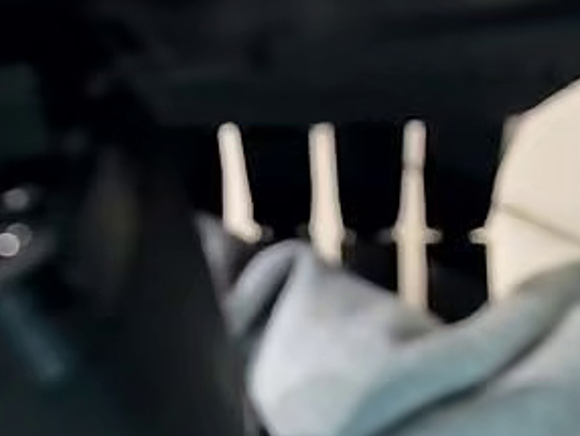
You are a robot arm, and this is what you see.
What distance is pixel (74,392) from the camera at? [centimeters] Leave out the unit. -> 7.0
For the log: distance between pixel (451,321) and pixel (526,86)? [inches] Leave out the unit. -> 2.7
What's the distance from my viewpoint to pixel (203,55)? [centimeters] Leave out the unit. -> 6.3
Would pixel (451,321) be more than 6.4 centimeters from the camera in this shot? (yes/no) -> yes
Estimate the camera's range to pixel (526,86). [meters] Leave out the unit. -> 0.068
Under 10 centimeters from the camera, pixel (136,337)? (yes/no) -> yes
